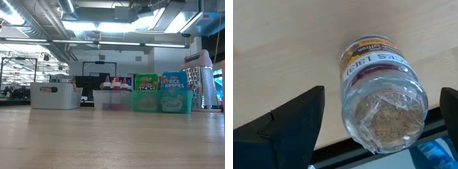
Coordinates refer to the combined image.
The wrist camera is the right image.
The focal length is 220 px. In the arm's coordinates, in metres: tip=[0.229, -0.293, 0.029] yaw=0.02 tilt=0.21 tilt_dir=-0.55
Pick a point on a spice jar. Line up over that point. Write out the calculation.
Spice jar: at (379, 93)
Spot straight below the gripper: (381, 95)
Gap right in the image ≈ -0.006 m
Gap up in the image ≈ 0.015 m
Image right, in the arm's axes = (cos(yaw), sin(yaw)) = (cos(0.02), sin(0.02)) = (1.000, 0.020)
Image up, in the arm's axes = (-sin(yaw), cos(yaw)) = (-0.020, 1.000)
Move = gap right × image right + gap up × image up = -0.006 × (1.000, 0.020) + 0.015 × (-0.020, 1.000) = (-0.006, 0.015) m
New position = tip + move = (0.229, -0.293) + (-0.006, 0.015) = (0.223, -0.278) m
Length of the move = √((-0.006)² + 0.015²) = 0.016 m
Lined up already (within 0.02 m)? 0.016 < 0.02, so yes
